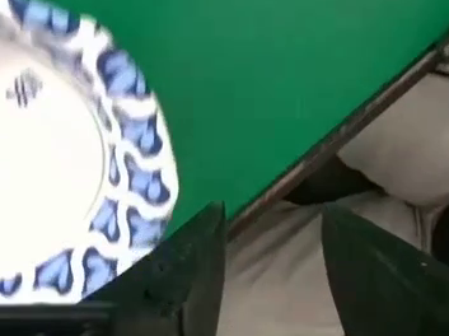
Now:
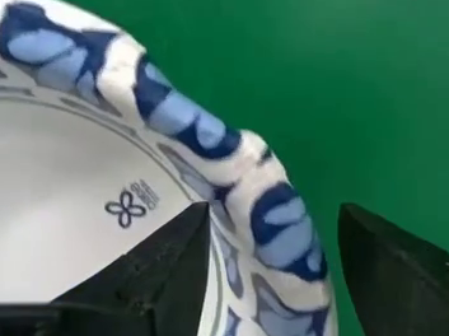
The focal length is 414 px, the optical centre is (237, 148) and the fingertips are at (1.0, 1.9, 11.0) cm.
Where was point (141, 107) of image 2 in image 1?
[16, 16]
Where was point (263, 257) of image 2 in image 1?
[115, 93]
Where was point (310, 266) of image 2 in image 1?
[138, 90]
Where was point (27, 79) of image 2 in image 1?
out of view
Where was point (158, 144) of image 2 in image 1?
[31, 39]
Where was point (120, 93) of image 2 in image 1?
[0, 10]
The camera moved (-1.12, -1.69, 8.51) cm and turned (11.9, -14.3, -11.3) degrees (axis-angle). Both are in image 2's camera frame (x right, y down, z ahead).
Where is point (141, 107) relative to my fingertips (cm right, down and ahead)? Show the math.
In image 1: (16, 16)
Lens distortion: small, but the parallax is too slight for a reliable depth
Estimated depth: about 9.1 cm
Right of the camera = (x - centre x) * depth / focal length = (141 - 237) * 9.1 / 414 = -2.1 cm
Down from the camera = (y - centre y) * depth / focal length = (107 - 148) * 9.1 / 414 = -0.9 cm
Offset = (right, down, depth) - fingertips = (-2.1, -0.9, 9.1) - (1.0, 1.9, 11.0) = (-3.1, -2.8, -1.9) cm
Would closing now pinch that exact spot? no
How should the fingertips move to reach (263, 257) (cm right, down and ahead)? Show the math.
In image 1: (115, 93)
Lens distortion: small
Corrected for the turn = (115, 93) rotated by (-11.9, 14.3, 11.3) degrees = (226, 168)
Disparity in y = 168 - 257 = -89 px
Pixels from centre = 168 - 148 = 20 px
Depth = (focal length * move down - pixels from centre * move ahead) / disparity = (414 * (-1.69) - 20 * 8.51) / (-89) = (-699.66 - 170.2) / (-89) = -869.86 / (-89) = 9.8 cm
Right of the camera = (x - centre x) * depth / focal length = (263 - 237) * 9.8 / 414 = 0.6 cm
Down from the camera = (y - centre y) * depth / focal length = (257 - 148) * 9.8 / 414 = 2.6 cm
Offset = (right, down, depth) - fingertips = (0.6, 2.6, 9.8) - (1.0, 1.9, 11.0) = (-0.4, 0.7, -1.2) cm
Would closing now pinch that exact spot? yes
